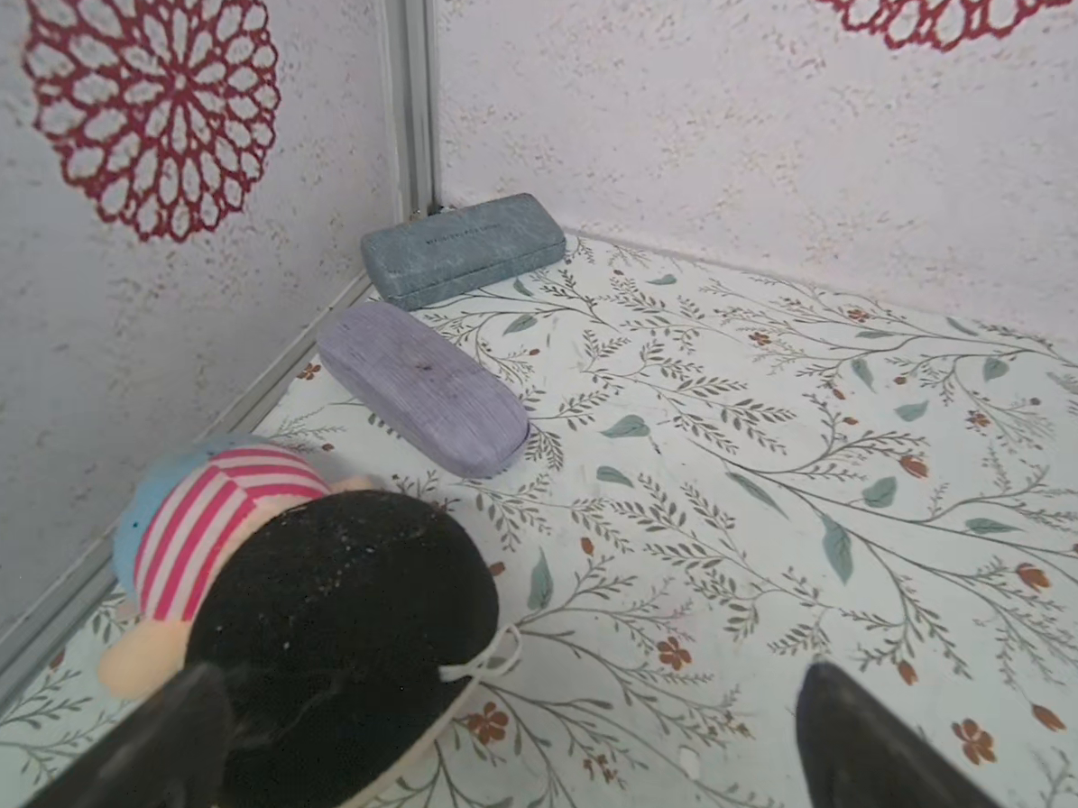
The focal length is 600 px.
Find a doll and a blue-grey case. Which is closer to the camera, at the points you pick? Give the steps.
Doll: at (337, 643), depth ~ 18.5 cm
Blue-grey case: at (460, 250), depth ~ 47.3 cm
Depths: 18.5 < 47.3
Closer to the camera: doll
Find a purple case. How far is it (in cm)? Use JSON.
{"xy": [423, 386], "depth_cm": 35.8}
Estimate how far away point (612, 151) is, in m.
0.523
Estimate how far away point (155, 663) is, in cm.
23.4
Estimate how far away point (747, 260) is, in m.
0.536
